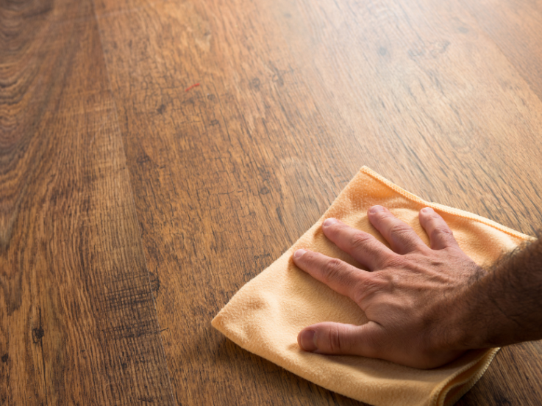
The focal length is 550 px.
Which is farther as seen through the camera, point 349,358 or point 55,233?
point 55,233

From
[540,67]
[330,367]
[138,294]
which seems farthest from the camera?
[540,67]

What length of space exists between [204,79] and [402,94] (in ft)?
1.30

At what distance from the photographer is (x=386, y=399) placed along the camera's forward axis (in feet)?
2.11

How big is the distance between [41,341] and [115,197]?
0.88ft

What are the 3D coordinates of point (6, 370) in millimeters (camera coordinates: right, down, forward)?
(-367, 233, 771)

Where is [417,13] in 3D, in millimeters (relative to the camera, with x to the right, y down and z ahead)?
(314, -406, 1169)

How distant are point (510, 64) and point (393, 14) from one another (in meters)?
0.28

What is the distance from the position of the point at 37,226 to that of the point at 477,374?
2.36ft

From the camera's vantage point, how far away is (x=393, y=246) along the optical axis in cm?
78

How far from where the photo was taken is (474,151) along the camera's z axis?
3.02ft

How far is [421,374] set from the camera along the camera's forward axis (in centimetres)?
65

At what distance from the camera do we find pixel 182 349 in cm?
75

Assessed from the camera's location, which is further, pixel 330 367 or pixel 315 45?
pixel 315 45

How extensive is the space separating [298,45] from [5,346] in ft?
2.56

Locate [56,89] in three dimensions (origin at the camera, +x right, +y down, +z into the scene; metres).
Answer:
(-0.44, -0.23, 1.16)

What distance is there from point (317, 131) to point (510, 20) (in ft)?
1.62

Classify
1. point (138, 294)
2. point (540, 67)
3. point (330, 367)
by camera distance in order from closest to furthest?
point (330, 367), point (138, 294), point (540, 67)

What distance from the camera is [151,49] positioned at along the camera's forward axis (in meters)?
1.20

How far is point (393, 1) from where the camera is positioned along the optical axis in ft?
3.96

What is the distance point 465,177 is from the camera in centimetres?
89

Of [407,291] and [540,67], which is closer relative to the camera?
[407,291]

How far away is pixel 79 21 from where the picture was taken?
1306mm
